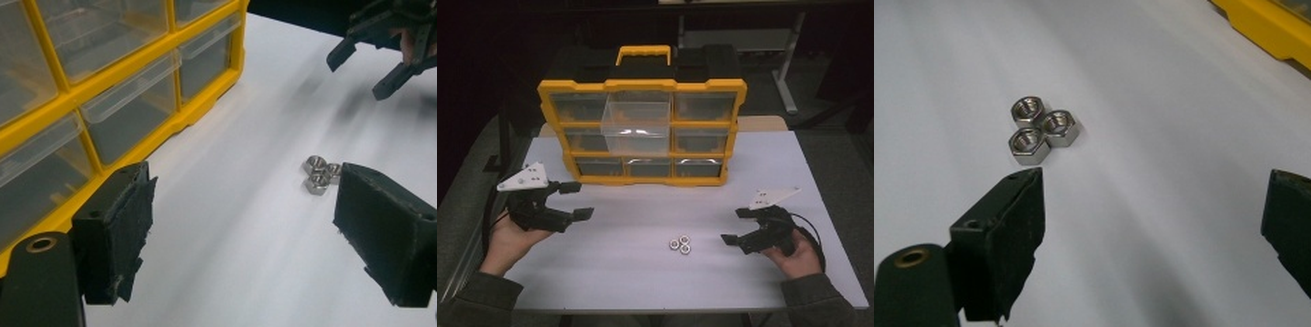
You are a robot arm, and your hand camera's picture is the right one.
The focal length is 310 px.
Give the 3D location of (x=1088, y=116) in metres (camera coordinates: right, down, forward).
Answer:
(-0.002, -0.031, 0.207)

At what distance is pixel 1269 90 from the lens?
19.1 cm

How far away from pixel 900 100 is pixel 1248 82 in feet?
0.847

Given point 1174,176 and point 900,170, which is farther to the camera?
point 900,170

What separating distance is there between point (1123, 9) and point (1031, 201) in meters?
0.238

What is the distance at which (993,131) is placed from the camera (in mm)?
216

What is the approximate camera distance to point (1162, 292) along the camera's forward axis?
142 mm

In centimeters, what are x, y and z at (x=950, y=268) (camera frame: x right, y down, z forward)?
(-2.8, 2.1, 6.4)

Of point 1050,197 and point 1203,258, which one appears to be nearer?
point 1203,258

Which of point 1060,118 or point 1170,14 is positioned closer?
point 1060,118

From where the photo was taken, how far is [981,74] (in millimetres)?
250

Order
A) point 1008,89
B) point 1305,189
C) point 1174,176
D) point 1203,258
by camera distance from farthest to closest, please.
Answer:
point 1008,89 > point 1174,176 > point 1203,258 > point 1305,189

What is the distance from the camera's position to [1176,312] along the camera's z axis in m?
0.136

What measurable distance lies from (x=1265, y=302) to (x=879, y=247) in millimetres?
205

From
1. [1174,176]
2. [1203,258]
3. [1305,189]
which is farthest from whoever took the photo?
[1174,176]

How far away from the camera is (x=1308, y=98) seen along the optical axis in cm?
18.2

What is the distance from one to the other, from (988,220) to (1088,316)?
0.101 meters

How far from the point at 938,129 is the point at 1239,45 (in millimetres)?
227

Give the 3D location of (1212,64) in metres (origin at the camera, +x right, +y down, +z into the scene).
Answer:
(0.086, -0.072, 0.213)

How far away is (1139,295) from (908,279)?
112 mm

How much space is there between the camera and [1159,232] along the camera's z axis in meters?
0.157

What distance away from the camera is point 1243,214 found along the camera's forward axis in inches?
6.03

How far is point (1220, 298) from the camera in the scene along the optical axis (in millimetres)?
135
